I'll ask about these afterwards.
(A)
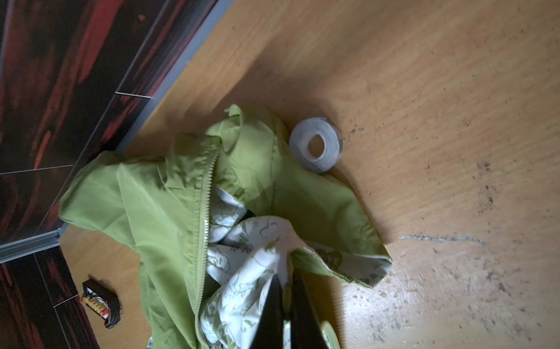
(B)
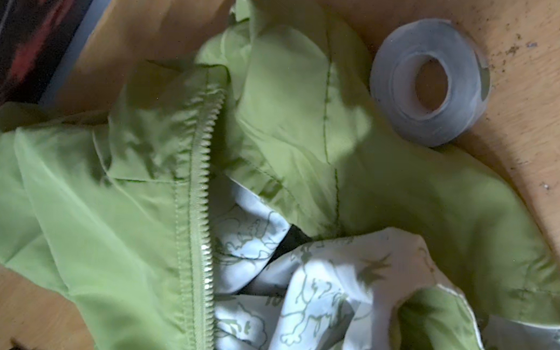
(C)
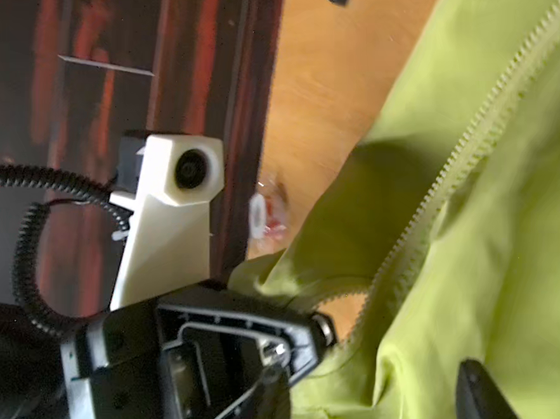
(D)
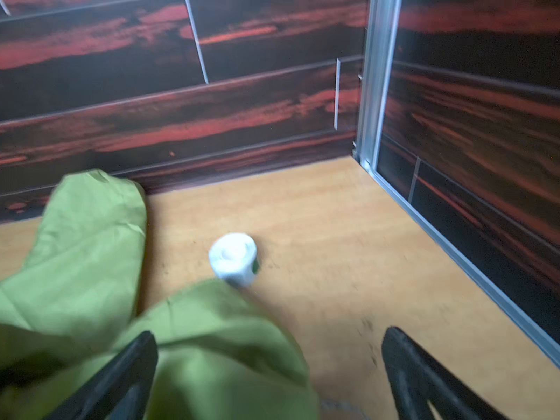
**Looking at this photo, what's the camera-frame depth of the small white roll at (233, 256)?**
255 mm

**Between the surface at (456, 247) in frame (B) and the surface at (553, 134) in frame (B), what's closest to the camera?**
The surface at (553, 134) in frame (B)

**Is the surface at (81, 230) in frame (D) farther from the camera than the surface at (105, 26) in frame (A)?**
Yes

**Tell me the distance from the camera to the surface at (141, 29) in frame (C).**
631 mm

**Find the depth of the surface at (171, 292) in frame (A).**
290 mm

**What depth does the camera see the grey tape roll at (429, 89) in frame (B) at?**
174 mm

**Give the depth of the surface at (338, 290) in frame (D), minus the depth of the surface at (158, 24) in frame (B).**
-69 mm

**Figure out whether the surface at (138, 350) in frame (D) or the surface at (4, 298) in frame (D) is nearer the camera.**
The surface at (138, 350) in frame (D)

